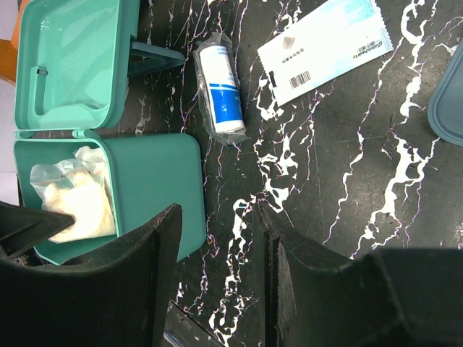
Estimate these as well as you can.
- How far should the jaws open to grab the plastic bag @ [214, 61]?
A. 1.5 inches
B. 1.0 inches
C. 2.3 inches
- A
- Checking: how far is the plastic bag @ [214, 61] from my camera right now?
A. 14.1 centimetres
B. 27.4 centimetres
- B
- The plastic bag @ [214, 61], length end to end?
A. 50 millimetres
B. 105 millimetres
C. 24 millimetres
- B
